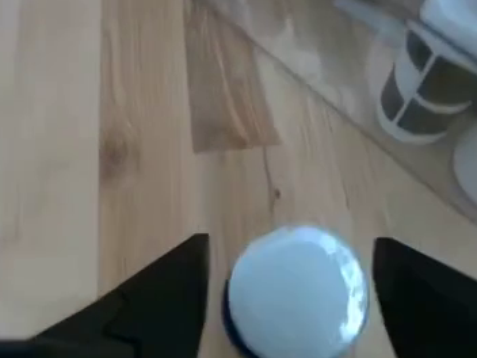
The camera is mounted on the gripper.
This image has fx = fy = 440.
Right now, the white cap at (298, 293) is 2.7 cm from the gripper tips.
